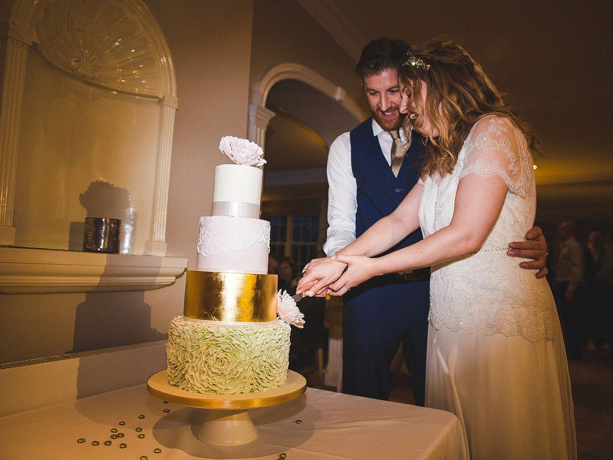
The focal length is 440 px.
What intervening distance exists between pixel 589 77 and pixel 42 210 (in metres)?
5.96

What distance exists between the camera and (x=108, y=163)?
1797 millimetres

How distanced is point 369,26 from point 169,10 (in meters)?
2.67

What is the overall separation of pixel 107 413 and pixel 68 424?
4.1 inches

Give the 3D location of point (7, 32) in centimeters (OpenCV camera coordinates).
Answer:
(-92, -61, 136)

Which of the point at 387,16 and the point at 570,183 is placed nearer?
the point at 387,16

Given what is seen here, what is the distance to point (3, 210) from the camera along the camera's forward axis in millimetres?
1357

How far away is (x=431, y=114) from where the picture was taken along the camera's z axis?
1554mm

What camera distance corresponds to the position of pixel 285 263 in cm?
623

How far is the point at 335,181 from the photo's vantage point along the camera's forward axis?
7.46 feet

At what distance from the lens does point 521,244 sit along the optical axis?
53.5 inches

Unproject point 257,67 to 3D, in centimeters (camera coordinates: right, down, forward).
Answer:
(-34, -111, 300)

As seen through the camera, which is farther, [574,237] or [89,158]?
[574,237]

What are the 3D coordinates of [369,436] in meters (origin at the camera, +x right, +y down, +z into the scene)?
(0.15, 0.48, 1.02)

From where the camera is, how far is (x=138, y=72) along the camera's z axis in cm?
187

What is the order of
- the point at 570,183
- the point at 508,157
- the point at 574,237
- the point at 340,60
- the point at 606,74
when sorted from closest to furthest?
the point at 508,157, the point at 340,60, the point at 606,74, the point at 574,237, the point at 570,183

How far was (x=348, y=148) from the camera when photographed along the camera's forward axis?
7.40 ft

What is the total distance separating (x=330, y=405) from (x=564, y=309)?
6624 millimetres

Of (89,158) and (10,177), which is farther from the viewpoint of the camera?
(89,158)

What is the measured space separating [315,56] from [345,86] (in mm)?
659

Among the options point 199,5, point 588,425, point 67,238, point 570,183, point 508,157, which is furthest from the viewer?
point 570,183

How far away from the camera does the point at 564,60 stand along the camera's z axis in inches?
188

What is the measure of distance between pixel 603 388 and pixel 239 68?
16.3 ft
